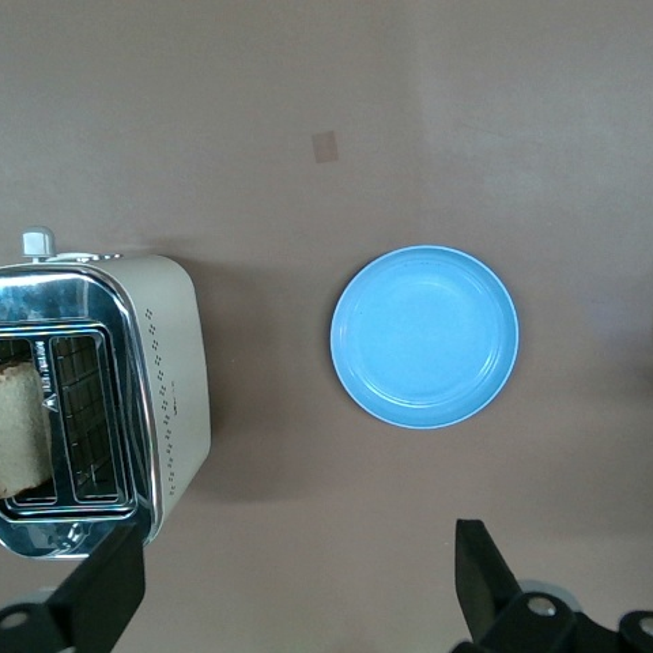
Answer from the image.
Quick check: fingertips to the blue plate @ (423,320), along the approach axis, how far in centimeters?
41.2 cm more.

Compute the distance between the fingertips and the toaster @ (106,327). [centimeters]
Close to 29.6 cm.

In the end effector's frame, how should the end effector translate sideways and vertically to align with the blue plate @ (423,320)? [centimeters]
Shift 10.4 cm to the right and 3.9 cm up.

